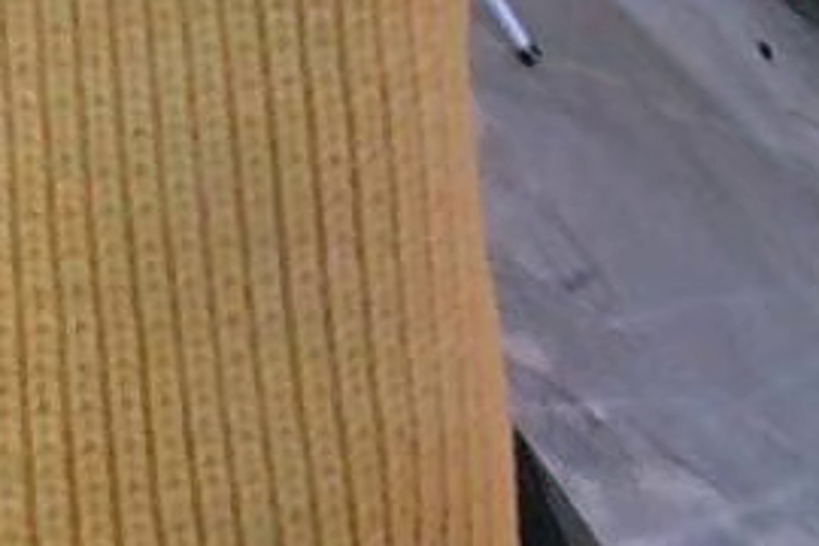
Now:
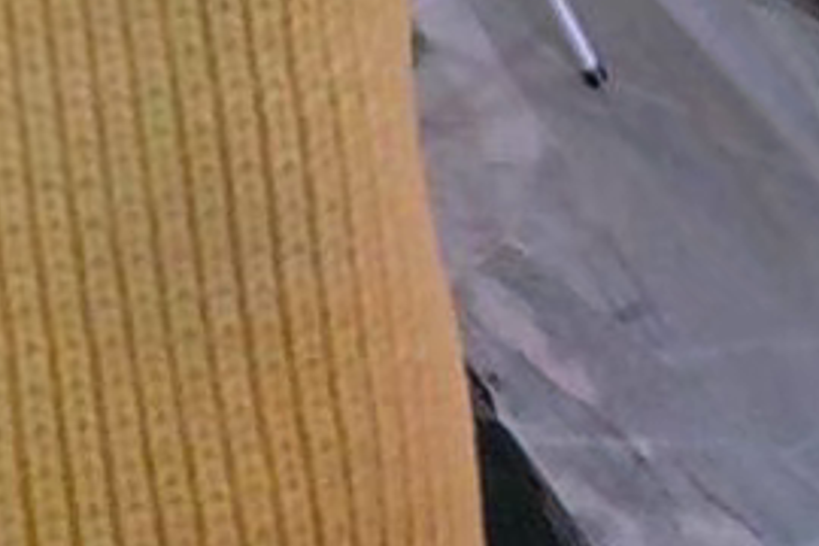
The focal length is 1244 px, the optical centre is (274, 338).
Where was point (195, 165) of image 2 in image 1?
moved
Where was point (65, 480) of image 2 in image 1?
moved
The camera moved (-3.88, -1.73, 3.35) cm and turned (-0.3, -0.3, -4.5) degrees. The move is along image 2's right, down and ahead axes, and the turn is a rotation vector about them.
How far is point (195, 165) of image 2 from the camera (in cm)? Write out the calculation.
Match in image 1: it moved, so can't triangulate
Estimated depth ~ 6.0 cm
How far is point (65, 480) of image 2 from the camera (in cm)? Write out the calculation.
Match in image 1: it moved, so can't triangulate
Estimated depth ~ 5.9 cm
